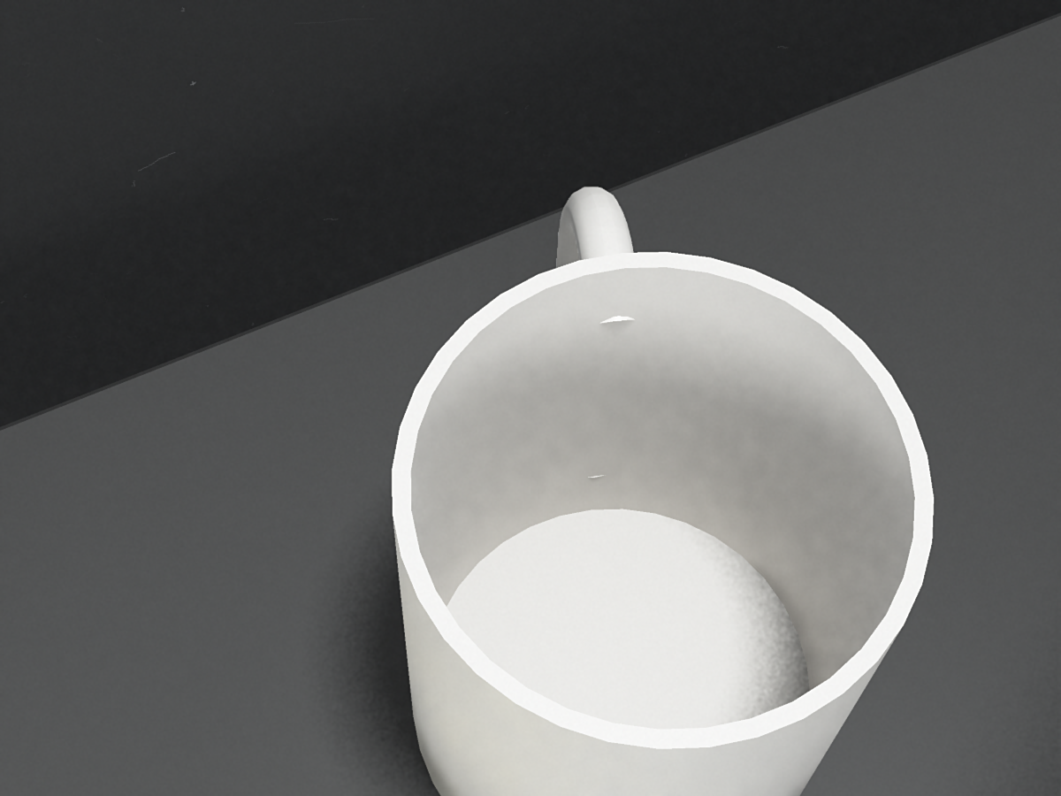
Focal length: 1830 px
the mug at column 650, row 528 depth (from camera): 0.403 m
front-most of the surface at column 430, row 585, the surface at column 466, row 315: The surface at column 430, row 585
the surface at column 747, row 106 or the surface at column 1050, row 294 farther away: The surface at column 747, row 106
